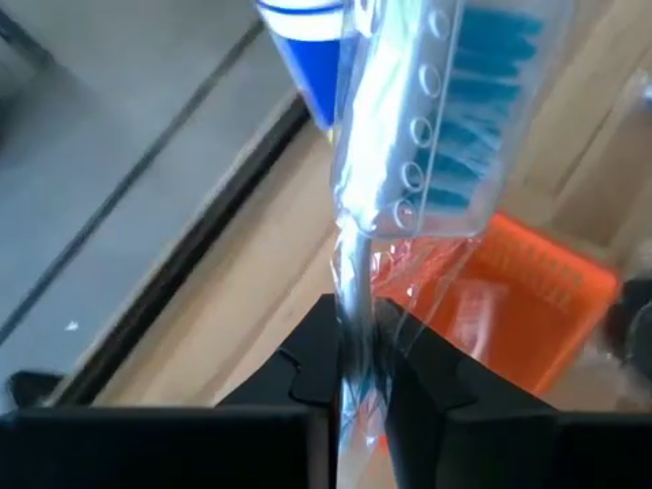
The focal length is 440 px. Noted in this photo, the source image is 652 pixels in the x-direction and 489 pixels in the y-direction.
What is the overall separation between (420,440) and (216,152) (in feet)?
5.760

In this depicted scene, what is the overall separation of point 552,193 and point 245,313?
25.1 centimetres

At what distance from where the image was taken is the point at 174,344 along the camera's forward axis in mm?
371

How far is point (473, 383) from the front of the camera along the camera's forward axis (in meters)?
0.065

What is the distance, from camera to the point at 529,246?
26.4cm

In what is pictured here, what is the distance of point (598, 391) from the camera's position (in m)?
0.260

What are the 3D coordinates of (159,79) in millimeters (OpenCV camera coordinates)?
(-782, -775, 2045)

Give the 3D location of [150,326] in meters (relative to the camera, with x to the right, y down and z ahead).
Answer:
(-0.156, 0.073, 0.386)

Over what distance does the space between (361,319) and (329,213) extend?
29.0 centimetres

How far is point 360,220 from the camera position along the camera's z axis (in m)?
0.081

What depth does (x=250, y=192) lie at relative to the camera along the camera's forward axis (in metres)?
0.411

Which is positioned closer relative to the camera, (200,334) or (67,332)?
(200,334)

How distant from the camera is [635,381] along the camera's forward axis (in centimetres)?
25.6

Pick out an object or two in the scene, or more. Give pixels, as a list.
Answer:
- clear wrapper [352,306]
- clear-wrapped toothbrush [423,110]

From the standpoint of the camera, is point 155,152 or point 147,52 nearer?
point 155,152

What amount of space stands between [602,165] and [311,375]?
328 mm

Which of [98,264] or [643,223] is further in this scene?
[98,264]

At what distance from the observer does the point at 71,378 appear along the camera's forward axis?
1.227 ft
